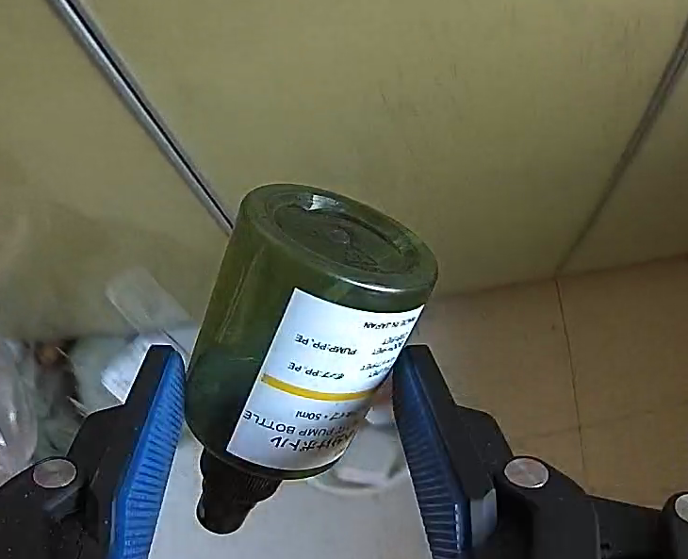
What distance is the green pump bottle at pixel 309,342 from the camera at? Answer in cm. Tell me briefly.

Approximately 10.0 cm.

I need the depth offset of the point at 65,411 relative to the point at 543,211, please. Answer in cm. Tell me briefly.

It's 24.0 cm deeper.

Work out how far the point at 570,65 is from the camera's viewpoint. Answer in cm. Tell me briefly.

It's roughly 28.5 cm from the lens.

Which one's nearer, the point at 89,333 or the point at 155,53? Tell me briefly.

The closer one is the point at 155,53.

